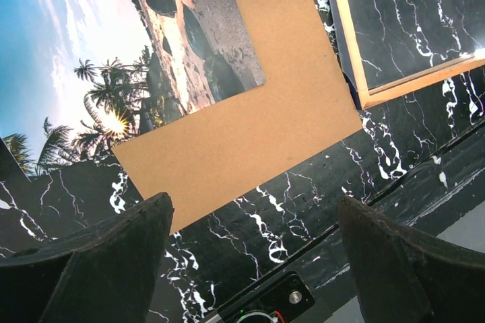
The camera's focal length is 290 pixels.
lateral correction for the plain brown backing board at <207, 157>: Left.
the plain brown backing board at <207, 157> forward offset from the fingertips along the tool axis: 16.0 cm.
